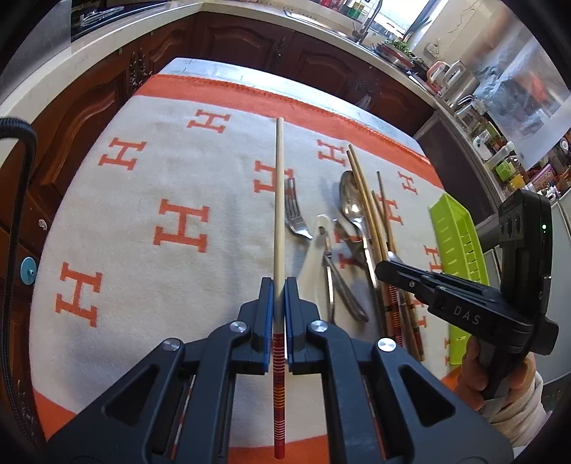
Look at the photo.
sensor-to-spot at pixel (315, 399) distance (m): 0.139
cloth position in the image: (143, 200)
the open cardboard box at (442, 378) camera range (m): can't see any open cardboard box
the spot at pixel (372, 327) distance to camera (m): 0.191
